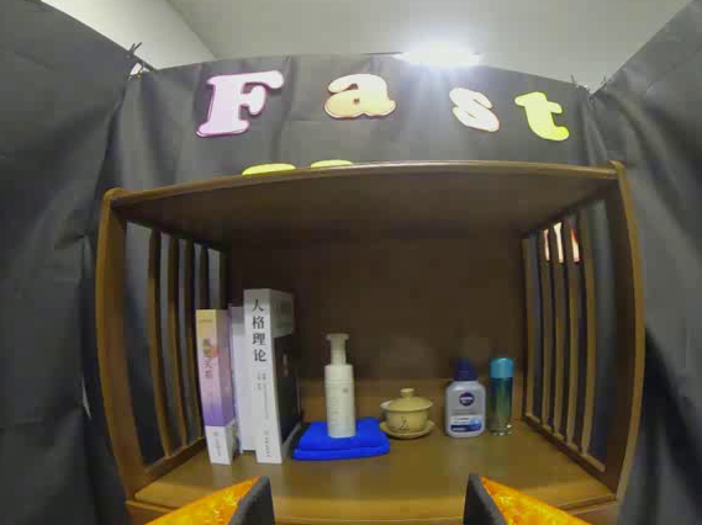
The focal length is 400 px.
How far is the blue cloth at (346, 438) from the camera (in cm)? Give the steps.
Real span: about 12.2 cm
Edge pixels: (298, 441), (386, 436)
Apparent span = sqrt((386 - 298)^2 + (441 - 436)^2) = 88 px
Depth = focal length * real span / apparent span = 400 * 12.2 / 88 = 55.5 cm
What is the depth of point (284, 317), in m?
0.571
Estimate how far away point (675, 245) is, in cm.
93.6
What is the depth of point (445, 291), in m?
0.681
